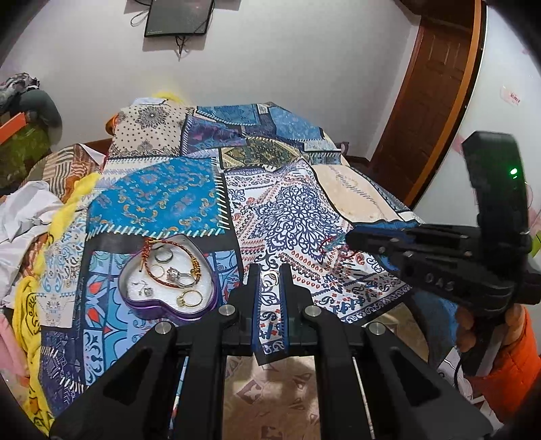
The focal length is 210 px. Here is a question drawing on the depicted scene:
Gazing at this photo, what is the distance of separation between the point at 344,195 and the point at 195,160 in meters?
0.325

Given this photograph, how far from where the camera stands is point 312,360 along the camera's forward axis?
12.4cm

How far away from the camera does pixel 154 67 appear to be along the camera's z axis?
3.014ft

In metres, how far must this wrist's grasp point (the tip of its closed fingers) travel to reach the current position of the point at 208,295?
0.080

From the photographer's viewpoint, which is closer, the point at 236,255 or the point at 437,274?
the point at 437,274

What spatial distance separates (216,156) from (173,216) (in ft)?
0.767

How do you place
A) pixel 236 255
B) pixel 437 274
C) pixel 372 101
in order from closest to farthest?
pixel 437 274 < pixel 236 255 < pixel 372 101

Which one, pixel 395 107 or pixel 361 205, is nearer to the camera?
pixel 361 205

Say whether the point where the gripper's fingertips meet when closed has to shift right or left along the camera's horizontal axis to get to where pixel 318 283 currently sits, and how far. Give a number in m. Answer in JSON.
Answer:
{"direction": "right", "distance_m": 0.047}

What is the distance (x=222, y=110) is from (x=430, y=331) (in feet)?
2.989

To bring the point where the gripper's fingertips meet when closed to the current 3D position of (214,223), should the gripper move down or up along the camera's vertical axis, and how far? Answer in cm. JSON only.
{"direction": "up", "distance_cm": 2.8}

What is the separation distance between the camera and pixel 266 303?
17.1 cm

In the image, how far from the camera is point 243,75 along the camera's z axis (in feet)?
3.954

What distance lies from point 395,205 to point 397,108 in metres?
1.956

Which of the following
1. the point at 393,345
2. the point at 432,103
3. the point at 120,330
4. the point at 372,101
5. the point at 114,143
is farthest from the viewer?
the point at 372,101

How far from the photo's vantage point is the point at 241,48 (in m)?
1.046

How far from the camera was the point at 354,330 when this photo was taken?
6.9 cm

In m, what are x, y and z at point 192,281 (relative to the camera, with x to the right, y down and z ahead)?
(-0.076, 0.062, 0.186)

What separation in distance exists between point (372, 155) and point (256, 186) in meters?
2.240

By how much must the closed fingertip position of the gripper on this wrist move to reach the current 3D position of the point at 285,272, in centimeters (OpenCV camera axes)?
(0.8, -0.5, -2.0)

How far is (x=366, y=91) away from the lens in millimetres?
1567

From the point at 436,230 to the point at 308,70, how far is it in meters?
1.643

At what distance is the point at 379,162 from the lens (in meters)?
2.005

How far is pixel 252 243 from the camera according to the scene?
247 millimetres

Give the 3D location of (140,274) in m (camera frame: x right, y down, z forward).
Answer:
(-0.131, 0.056, 0.173)

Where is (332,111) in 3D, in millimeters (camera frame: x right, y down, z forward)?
(557, -962, 1650)
